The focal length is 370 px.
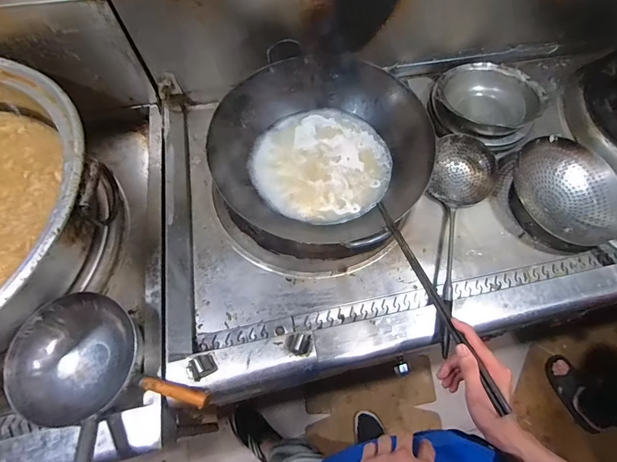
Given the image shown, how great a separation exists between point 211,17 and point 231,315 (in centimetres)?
68.6

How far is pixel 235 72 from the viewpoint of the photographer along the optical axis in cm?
101.2

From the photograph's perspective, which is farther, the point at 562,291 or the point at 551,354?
the point at 551,354

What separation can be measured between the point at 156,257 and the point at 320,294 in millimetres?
379

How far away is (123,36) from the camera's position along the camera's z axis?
898 millimetres

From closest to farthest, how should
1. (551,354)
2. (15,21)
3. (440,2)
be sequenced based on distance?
(15,21), (440,2), (551,354)

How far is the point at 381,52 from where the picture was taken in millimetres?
1005

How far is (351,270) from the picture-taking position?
0.89 m

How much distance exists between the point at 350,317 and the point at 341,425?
2.657 feet

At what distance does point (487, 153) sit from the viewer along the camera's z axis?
95.9 cm

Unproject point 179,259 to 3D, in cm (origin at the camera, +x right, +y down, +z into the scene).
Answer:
(-28.9, 6.2, 88.9)

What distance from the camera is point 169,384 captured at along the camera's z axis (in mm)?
742

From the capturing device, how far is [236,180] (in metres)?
0.75

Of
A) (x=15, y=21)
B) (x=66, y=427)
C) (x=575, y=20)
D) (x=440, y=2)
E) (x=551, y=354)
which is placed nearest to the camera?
(x=66, y=427)

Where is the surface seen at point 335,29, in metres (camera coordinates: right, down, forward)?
(0.070, -0.509, 0.912)

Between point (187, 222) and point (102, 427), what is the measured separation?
0.44 metres

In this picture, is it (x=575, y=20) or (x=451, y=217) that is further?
(x=575, y=20)

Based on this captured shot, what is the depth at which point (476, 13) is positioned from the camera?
95.4 cm

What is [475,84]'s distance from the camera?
41.36 inches

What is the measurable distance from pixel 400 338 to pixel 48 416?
668 millimetres

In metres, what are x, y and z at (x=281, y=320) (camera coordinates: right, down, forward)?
(-0.055, 0.196, 0.849)

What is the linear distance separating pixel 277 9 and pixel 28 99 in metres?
0.58

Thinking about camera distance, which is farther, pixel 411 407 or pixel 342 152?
pixel 411 407
